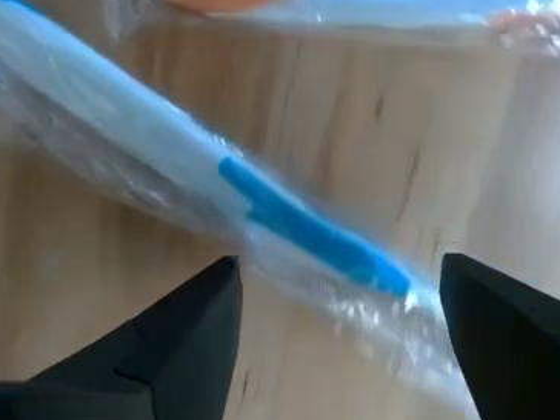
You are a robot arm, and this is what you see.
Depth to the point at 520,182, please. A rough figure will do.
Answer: 0.13 m.
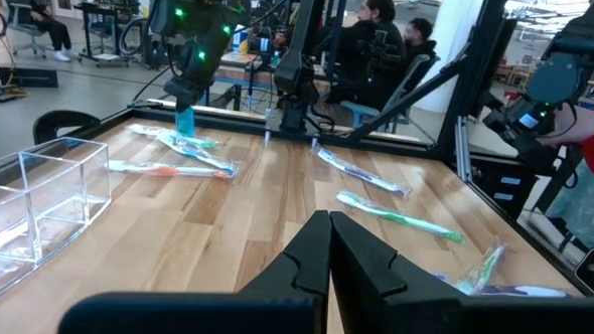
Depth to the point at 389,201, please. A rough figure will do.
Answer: 0.51 m.
